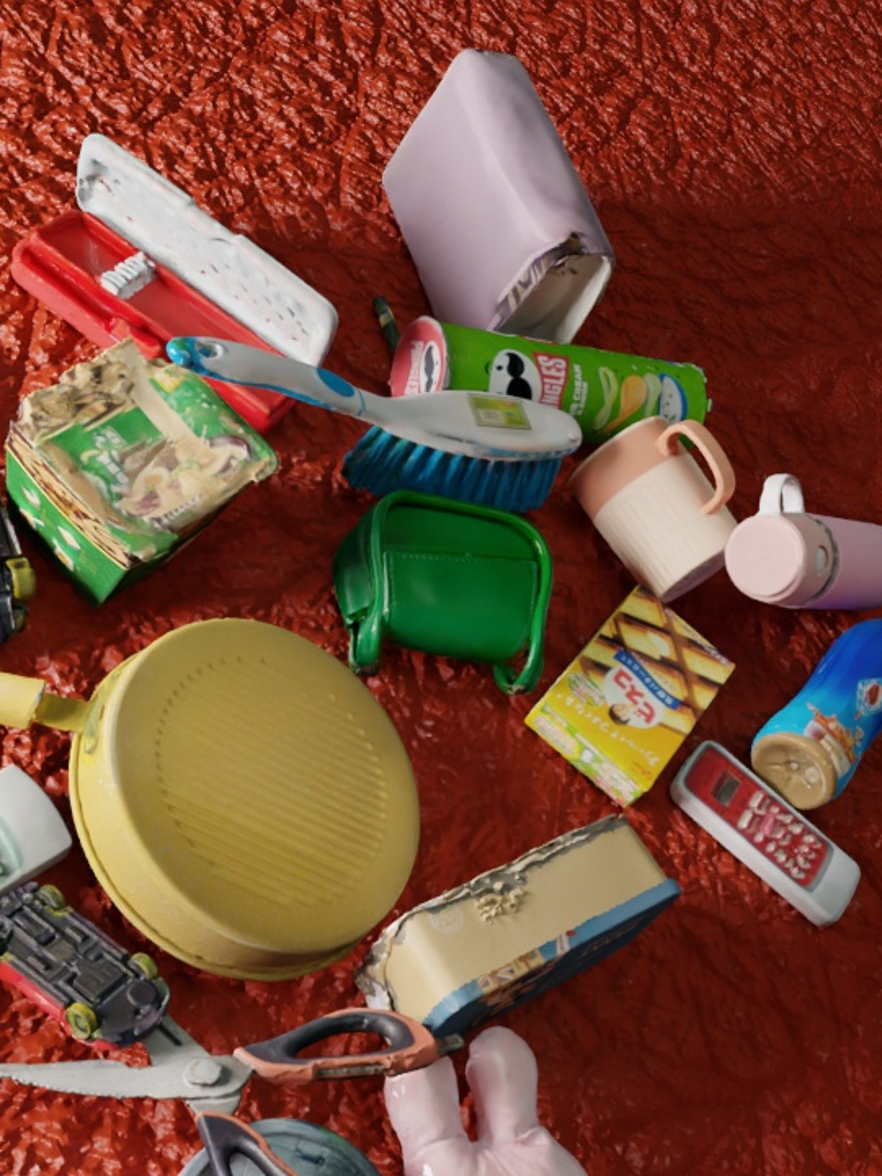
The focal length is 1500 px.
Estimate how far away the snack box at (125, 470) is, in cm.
85.4
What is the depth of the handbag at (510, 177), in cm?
109.7
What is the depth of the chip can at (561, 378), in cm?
106.2
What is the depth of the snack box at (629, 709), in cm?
97.8
